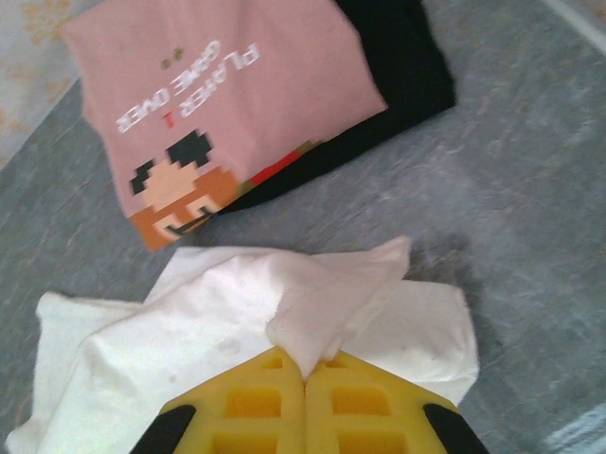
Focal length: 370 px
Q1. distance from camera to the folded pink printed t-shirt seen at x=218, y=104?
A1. 27.1 cm.

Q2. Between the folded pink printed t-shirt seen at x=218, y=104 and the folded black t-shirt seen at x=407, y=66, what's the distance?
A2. 14.1 cm.

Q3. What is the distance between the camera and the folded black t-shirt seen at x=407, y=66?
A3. 26.8 cm.

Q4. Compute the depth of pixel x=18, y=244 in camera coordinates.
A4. 43.9 cm.

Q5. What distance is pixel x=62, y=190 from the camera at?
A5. 41.8 cm.

